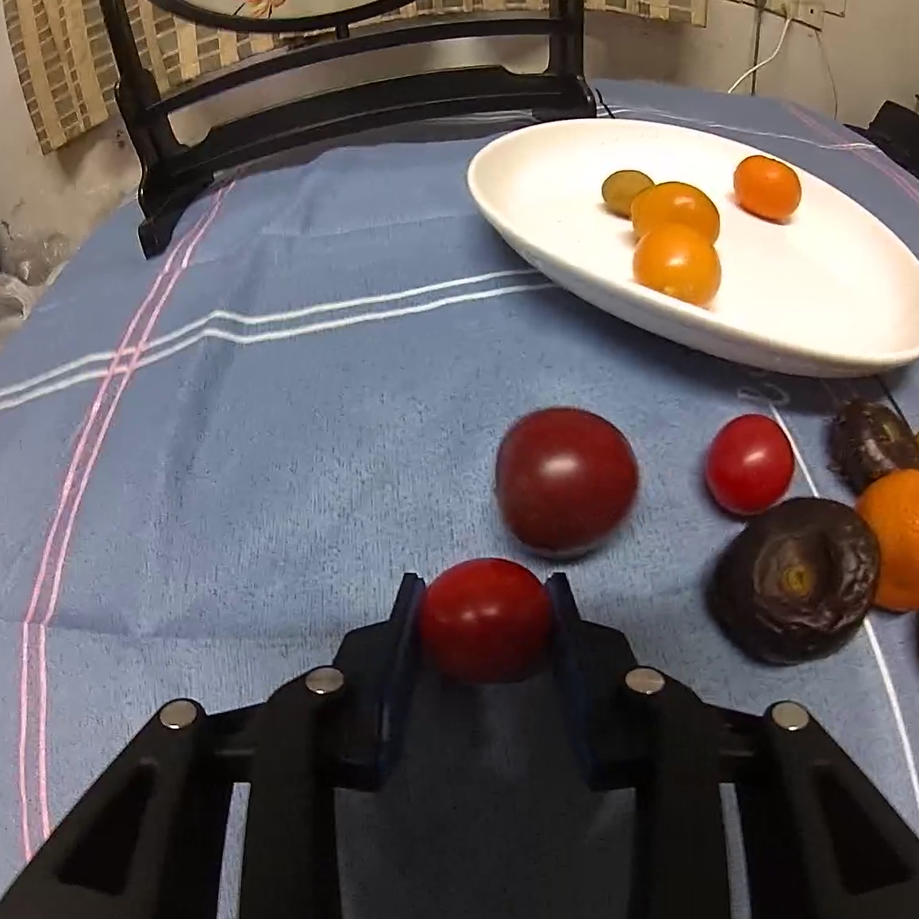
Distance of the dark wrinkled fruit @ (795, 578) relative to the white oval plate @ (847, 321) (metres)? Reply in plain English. The dark wrinkled fruit @ (795, 578) lies at a distance from the white oval plate @ (847, 321) of about 0.162 m.
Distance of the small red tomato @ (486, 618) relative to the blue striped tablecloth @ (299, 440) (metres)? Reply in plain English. The small red tomato @ (486, 618) lies at a distance from the blue striped tablecloth @ (299, 440) of about 0.098 m.
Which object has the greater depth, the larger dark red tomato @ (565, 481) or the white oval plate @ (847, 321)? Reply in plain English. Of the two, the larger dark red tomato @ (565, 481) and the white oval plate @ (847, 321), the farther is the white oval plate.
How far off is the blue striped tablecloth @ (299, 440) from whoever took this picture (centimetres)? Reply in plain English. The estimated depth of the blue striped tablecloth @ (299, 440) from the camera is 16.1 cm.
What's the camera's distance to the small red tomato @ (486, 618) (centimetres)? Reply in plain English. The camera is separated from the small red tomato @ (486, 618) by 9.9 cm.
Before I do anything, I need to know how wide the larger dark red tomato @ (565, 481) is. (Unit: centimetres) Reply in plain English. From the image, the width of the larger dark red tomato @ (565, 481) is estimated at 3.5 cm.
